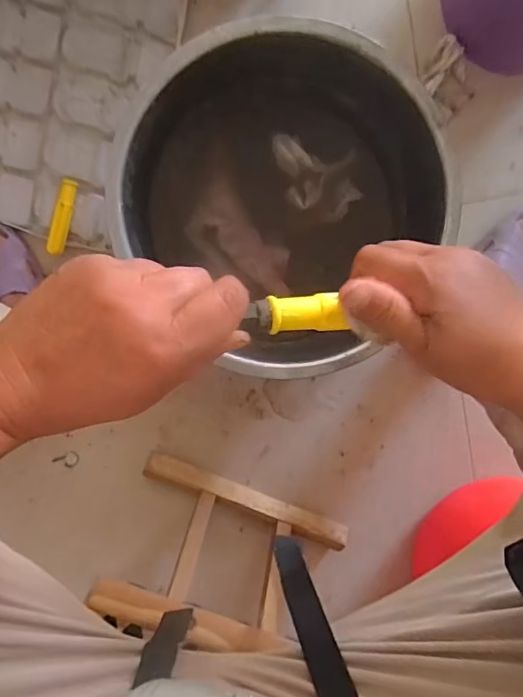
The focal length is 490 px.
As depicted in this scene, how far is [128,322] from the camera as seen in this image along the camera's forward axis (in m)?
0.201

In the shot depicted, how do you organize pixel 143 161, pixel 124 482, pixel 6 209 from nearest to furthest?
1. pixel 143 161
2. pixel 6 209
3. pixel 124 482

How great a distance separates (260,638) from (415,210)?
492mm

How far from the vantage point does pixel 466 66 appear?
65.8cm

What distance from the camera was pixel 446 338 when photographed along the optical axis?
0.240 metres

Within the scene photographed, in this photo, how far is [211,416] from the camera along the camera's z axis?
2.289 feet

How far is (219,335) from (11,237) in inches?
20.75

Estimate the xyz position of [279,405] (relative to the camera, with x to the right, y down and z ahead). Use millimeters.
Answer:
(25, 82, 703)

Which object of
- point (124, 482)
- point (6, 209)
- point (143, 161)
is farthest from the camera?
point (124, 482)

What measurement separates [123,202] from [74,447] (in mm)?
358

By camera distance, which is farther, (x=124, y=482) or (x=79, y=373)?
(x=124, y=482)

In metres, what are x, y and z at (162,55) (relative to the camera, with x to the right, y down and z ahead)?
(-0.129, -0.381, 0.621)

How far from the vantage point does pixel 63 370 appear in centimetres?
20.4

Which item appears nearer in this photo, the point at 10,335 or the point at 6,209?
the point at 10,335

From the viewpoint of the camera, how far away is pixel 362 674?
1.072 feet

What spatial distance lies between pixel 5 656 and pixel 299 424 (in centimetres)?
47.1

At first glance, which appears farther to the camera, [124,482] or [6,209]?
[124,482]

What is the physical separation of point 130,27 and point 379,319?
0.589m

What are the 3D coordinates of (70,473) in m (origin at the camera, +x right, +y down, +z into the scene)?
(-0.270, 0.178, 0.693)

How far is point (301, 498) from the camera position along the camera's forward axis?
28.40 inches

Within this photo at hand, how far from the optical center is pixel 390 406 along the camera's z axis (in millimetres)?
703

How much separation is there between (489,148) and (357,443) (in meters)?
0.462

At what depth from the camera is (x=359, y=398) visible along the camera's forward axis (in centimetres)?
70.1
